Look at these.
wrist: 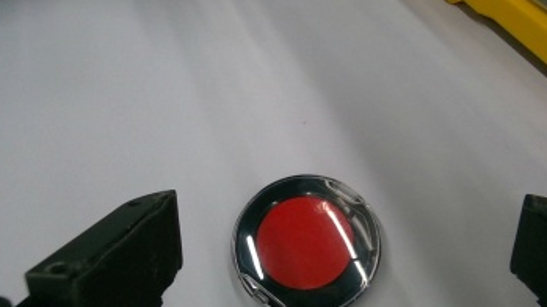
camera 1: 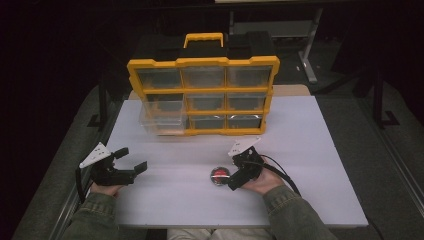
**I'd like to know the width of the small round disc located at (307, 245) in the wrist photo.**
62 mm.

